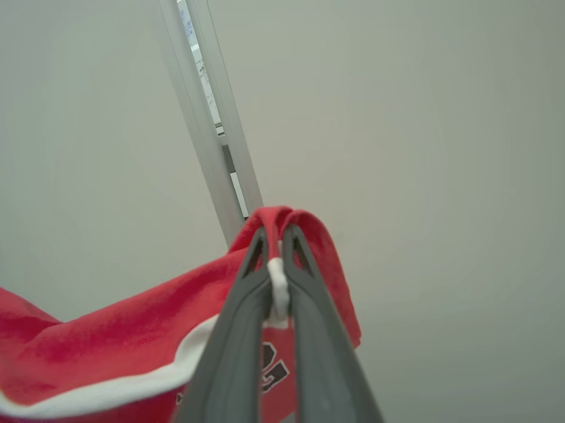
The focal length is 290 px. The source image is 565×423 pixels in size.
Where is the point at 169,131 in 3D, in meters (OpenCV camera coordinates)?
(-0.179, -0.127, 0.453)

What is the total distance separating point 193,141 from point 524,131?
1.437 ft

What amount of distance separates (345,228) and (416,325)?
186 mm

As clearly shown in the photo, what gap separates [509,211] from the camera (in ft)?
1.227

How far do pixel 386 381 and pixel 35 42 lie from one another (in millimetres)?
813

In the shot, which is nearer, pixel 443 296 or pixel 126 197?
pixel 443 296

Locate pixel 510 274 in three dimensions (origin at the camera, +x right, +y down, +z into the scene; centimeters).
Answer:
(30.5, 8.5, 39.5)

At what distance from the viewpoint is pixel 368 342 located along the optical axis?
476 mm

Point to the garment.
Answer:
[98,342]

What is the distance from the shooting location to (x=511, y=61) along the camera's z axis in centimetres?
33.1

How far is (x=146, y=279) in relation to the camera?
0.555 m

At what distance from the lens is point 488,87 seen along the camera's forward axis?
1.127 ft

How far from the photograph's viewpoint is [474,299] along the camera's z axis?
41.7 cm

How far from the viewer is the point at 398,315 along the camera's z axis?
45.1 centimetres

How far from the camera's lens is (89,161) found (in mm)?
503

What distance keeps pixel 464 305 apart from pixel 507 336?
0.257ft
